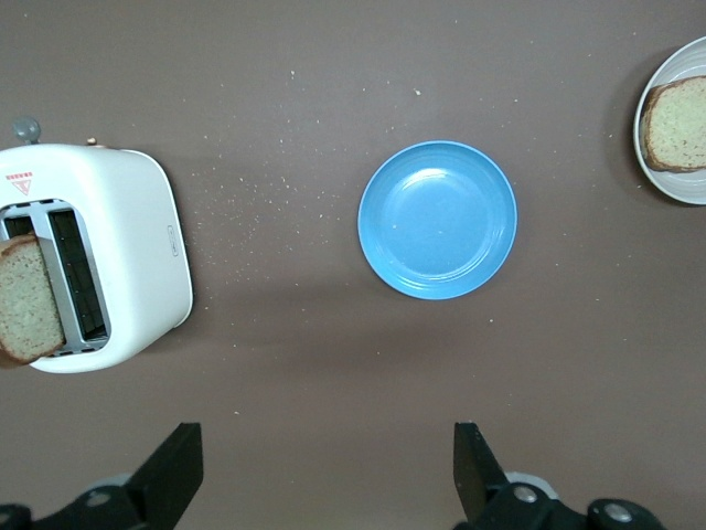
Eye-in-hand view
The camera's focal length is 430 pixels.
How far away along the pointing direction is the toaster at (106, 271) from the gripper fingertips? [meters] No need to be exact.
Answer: 0.24 meters
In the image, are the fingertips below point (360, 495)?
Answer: no
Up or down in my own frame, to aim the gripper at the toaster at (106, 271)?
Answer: up
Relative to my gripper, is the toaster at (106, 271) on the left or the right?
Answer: left
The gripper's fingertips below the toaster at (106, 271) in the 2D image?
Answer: yes
